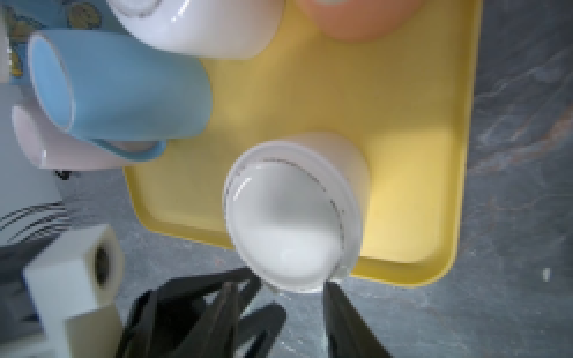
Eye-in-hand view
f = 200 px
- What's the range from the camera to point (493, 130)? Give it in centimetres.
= 12.1
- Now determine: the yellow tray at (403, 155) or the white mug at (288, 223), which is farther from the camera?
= yellow tray
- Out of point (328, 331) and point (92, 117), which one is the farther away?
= point (92, 117)
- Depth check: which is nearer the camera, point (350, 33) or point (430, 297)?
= point (350, 33)
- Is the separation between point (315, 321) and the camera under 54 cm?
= Yes.
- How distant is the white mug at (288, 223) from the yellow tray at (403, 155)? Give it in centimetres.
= 10.0
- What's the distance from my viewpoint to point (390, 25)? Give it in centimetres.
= 11.9
